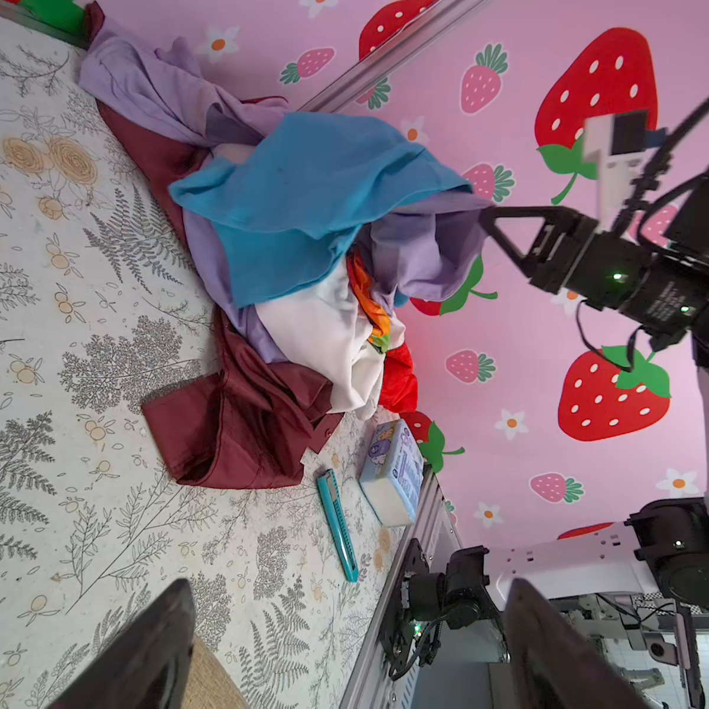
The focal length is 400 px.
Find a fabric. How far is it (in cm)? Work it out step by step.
Position in the image: (335, 171)
Endpoints: (223, 246), (403, 137)
Apparent size = sqrt((403 - 223)**2 + (246 - 137)**2) = 210 px
Physical size ~ 20.8 cm
Distance = focal length * physical size / apparent size = 400 * 20.8 / 210 = 39.6 cm
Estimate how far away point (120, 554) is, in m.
0.299
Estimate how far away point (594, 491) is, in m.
0.781
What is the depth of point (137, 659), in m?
0.068
